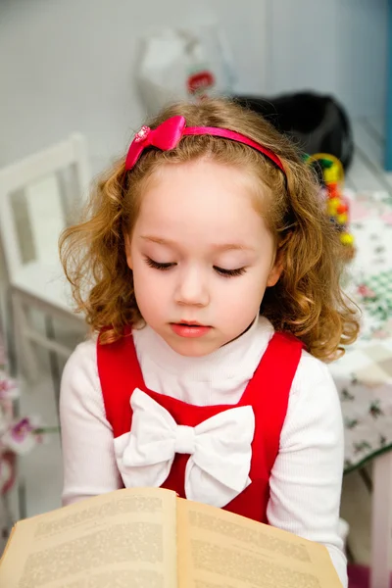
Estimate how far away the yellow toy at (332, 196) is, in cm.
143.0
